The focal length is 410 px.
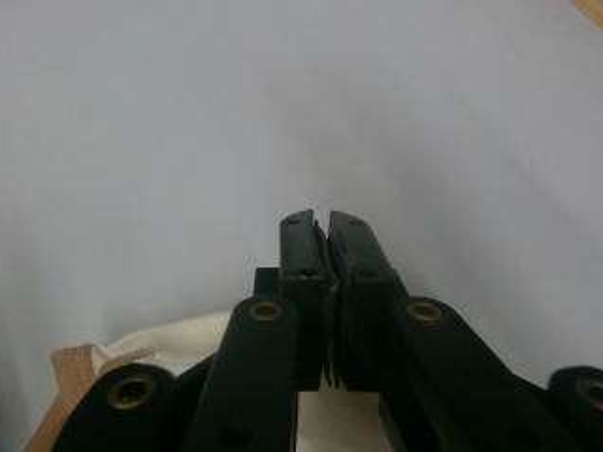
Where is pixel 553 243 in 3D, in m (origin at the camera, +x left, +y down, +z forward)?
(-0.093, 0.007, 0.156)

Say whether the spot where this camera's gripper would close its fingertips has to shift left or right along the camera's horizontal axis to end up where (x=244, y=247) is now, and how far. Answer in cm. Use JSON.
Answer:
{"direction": "left", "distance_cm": 2.5}

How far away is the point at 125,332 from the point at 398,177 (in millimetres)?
118

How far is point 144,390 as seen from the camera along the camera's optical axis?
6.0 centimetres

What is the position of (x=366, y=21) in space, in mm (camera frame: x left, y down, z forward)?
(-31, -98, 197)

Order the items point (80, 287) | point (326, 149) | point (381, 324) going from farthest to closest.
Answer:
1. point (326, 149)
2. point (80, 287)
3. point (381, 324)

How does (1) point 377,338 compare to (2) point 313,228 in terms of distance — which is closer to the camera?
(1) point 377,338

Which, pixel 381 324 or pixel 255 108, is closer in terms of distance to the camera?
pixel 381 324

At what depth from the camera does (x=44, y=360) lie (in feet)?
0.453

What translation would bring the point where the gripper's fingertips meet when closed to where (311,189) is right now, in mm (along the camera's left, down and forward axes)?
(-1, -21, 51)

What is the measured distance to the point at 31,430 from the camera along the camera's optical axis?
0.130m

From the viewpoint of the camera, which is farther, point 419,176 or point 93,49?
point 93,49

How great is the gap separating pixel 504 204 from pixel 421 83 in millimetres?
64

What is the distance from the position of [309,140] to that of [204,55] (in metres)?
0.068

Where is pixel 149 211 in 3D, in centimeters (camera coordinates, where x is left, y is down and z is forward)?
(6.0, -0.6, 16.0)

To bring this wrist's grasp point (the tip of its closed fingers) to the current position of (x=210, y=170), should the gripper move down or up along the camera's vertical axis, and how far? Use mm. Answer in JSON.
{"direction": "up", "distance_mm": 29}

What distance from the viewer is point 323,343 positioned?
8.4 cm

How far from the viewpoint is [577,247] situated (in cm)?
15.6

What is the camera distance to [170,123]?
17.5 cm

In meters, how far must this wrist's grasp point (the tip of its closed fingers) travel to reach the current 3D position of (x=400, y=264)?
0.053

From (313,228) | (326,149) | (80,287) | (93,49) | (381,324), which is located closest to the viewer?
(381,324)

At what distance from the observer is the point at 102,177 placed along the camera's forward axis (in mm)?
165

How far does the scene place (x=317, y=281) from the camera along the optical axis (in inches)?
3.23

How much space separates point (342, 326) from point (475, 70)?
0.152 meters

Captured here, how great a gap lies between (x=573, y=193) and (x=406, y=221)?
67 millimetres

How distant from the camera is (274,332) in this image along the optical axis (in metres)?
0.069

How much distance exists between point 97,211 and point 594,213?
0.193m
